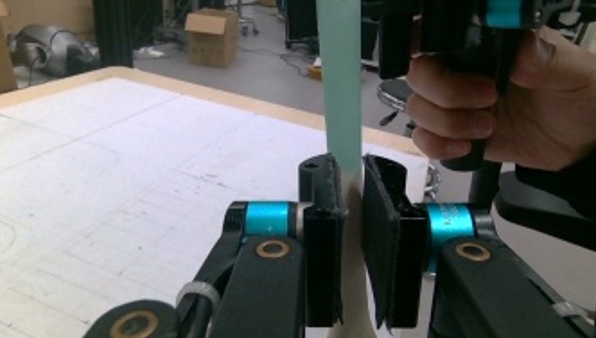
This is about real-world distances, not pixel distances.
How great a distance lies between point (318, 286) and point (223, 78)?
9.269 ft

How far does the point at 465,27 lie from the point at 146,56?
3.194 metres

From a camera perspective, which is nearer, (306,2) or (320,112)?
(306,2)

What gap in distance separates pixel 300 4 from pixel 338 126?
0.061 m

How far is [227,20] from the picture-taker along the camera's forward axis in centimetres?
285.7

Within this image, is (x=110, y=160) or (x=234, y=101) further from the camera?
(x=234, y=101)

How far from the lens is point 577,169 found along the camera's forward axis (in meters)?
0.223

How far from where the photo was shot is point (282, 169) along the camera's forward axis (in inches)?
16.99

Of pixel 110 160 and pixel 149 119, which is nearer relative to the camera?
pixel 110 160

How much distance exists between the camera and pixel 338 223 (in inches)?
3.06

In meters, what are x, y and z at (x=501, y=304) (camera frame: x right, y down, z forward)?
(0.031, 0.020, 0.057)

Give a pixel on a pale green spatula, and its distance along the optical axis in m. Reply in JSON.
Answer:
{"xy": [338, 63], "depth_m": 0.100}

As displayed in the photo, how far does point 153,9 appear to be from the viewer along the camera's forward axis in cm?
344.7

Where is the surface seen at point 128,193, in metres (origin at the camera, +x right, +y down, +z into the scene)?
(-0.154, 0.022, 0.359)

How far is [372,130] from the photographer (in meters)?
0.588

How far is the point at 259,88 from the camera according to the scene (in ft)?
8.722

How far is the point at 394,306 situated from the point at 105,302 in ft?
0.757

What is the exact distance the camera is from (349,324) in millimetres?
108
